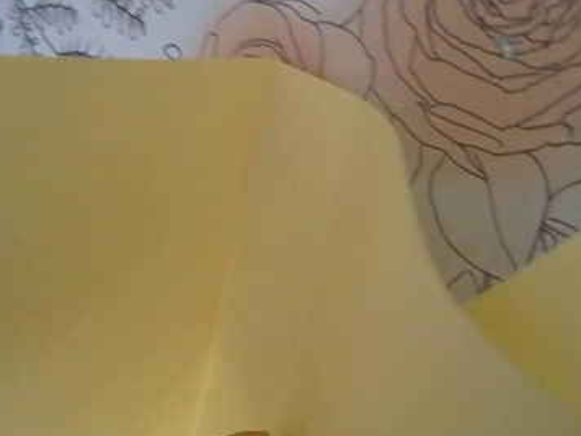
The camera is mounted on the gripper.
1. Find the distance between the point at (67, 404) and the camera. Answer in a sentence.
Relative to the camera, the point at (67, 404) sits at a depth of 10.8 centimetres.
2. Judging from the image, how far is the point at (529, 177) from the paper @ (23, 252)? Answer in a sentence.
The distance from the point at (529, 177) to the paper @ (23, 252) is 7.1 centimetres.
3. Between the point at (252, 62) and the point at (294, 15), how far is it? Answer in a sentence.
A straight line from the point at (294, 15) to the point at (252, 62) would be 1.1 centimetres long.
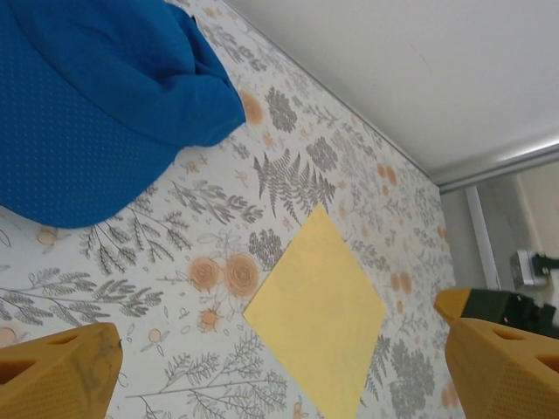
4. Find the distance between the point at (209, 29) and the camera. Answer in a sentence.
Relative to the camera, the point at (209, 29) sits at a depth of 38.2 centimetres.
5. Judging from the image, how far is the point at (142, 334) from the sheet @ (319, 314)? Answer in a sentence.
The distance from the point at (142, 334) to the sheet @ (319, 314) is 20.8 centimetres.
6. Between the point at (530, 200) and the point at (456, 396), how far is it? Answer in a sentence.
A straight line from the point at (456, 396) to the point at (530, 200) would be 47.3 centimetres long.
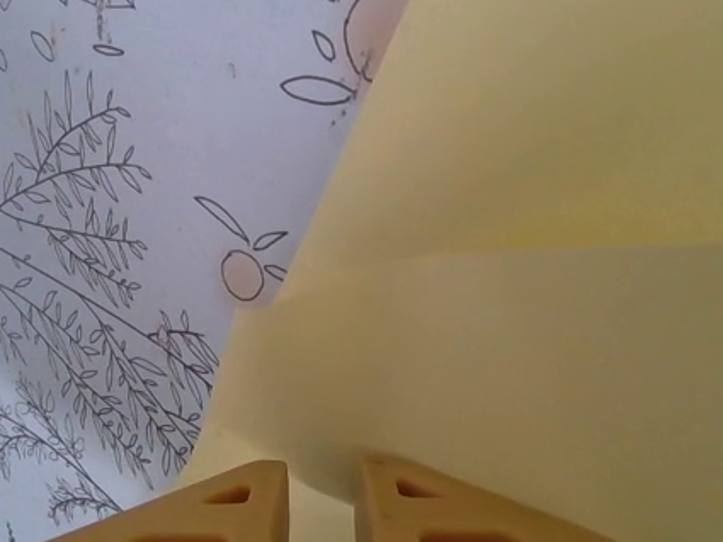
7. Find the distance between the floral desk @ (31, 180) and the camera. Answer in a sentence.
Relative to the camera, the floral desk @ (31, 180) sits at a depth of 12.7 centimetres.
8. Judging from the image, how far is the point at (614, 0) from the floral desk @ (31, 180)? Answer in a sentence.
The distance from the point at (614, 0) to the floral desk @ (31, 180) is 11.0 centimetres.
9. Between the point at (87, 271) and the creased yellow paper sheet @ (591, 180), how far is it? Answer in a sentence.
A straight line from the creased yellow paper sheet @ (591, 180) to the point at (87, 271) would be 9.4 centimetres long.
